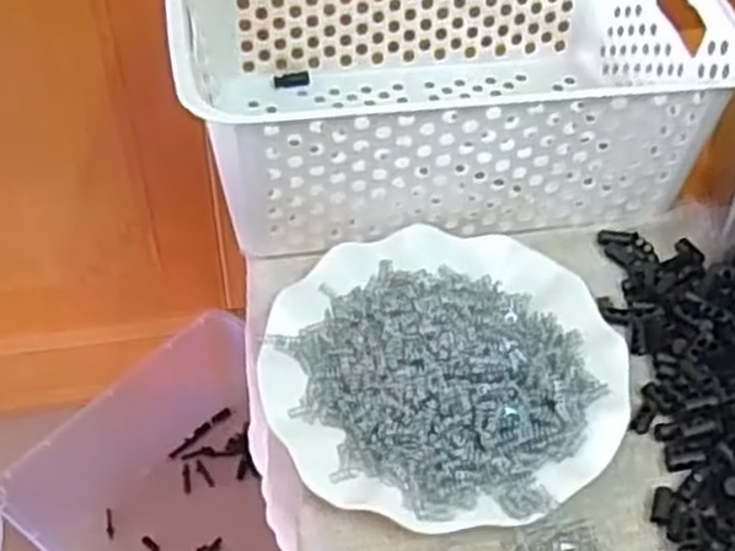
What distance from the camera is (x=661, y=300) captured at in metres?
0.504

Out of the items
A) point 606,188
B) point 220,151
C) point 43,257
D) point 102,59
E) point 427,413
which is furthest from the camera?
point 43,257

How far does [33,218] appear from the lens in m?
0.802

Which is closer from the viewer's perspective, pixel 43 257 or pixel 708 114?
pixel 708 114

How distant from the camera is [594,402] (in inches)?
17.51

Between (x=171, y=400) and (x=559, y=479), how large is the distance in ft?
2.131

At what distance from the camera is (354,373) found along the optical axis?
443mm

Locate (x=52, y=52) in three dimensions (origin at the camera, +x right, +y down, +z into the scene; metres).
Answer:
(-0.239, -0.168, 0.711)

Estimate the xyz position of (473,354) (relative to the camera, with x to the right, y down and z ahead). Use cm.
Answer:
(5.1, 3.8, 42.5)

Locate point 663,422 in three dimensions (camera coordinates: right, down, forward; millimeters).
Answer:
(152, 76, 454)

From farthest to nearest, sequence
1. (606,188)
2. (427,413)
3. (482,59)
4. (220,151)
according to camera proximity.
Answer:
(482,59) > (606,188) > (220,151) > (427,413)

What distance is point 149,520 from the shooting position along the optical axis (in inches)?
36.98

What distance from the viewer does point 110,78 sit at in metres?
0.735

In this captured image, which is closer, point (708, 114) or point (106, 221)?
point (708, 114)

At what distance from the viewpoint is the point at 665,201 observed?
1.790 feet

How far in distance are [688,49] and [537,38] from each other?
136mm

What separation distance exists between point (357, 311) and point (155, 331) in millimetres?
553

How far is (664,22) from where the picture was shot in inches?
22.84

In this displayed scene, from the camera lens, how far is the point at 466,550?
40.9 cm

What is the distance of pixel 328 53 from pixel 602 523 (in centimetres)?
37.3

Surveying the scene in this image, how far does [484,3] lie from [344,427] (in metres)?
0.340

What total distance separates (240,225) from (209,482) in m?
0.539
